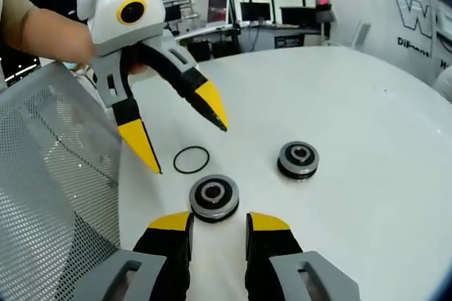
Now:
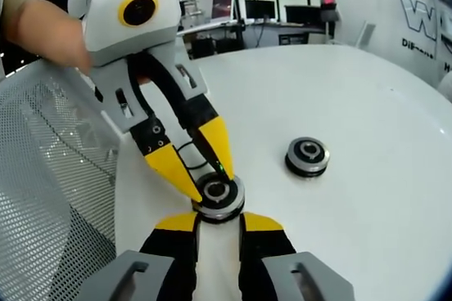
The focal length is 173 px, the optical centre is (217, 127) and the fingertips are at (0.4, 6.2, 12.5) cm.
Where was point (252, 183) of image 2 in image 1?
[246, 185]
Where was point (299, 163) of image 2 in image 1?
[290, 166]
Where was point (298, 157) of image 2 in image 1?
[289, 160]
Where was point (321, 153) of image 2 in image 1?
[311, 156]
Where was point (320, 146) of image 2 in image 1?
[310, 150]
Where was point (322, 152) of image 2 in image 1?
[312, 155]
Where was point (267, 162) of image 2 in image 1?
[260, 165]
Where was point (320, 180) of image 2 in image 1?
[311, 181]
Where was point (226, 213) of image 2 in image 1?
[222, 213]
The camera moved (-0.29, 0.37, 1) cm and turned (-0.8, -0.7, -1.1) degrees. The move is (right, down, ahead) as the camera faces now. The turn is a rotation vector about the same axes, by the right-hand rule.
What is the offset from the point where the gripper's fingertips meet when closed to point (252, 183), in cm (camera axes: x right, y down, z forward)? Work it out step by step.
Same point in image 1: (246, 185)
Lens distortion: small
With the camera's turn undone = (246, 185) rotated by (0.8, 0.7, 1.1) degrees = (247, 183)
Parallax in x = 247 - 252 = -5 px, too small to triangulate
Depth by eye ≈ 14.6 cm
Right of the camera ≈ 3.1 cm
Down from the camera ≈ 5.0 cm
From the fingertips = (right, down, depth) - fingertips = (3.1, 5.0, 14.6) - (0.4, 6.2, 12.5) = (2.7, -1.2, 2.1) cm
If I closed now, would that point be between the fingertips? no
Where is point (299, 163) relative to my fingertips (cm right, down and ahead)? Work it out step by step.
Same point in image 1: (290, 166)
Lens distortion: small
With the camera's turn undone = (290, 166) rotated by (0.8, 0.7, 1.1) degrees = (292, 165)
Parallax in x = 292 - 299 = -7 px, too small to triangulate
Depth by eye ≈ 13.5 cm
Right of the camera ≈ 7.0 cm
Down from the camera ≈ 3.1 cm
From the fingertips = (right, down, depth) - fingertips = (7.0, 3.1, 13.5) - (0.4, 6.2, 12.5) = (6.6, -3.1, 1.0) cm
If I closed now, would that point be between the fingertips? no
